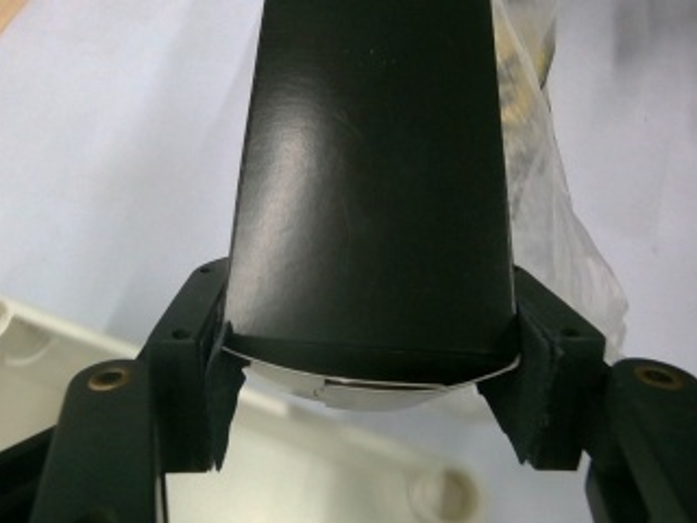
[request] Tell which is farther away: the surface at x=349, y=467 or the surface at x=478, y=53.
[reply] It's the surface at x=349, y=467.
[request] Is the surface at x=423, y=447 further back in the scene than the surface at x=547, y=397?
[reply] Yes.
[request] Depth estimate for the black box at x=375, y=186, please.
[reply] Looks like 3.5 inches.
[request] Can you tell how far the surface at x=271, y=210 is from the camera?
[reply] Its depth is about 3.4 inches.
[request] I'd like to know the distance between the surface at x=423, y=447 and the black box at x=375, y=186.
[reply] Roughly 6.9 inches in a straight line.
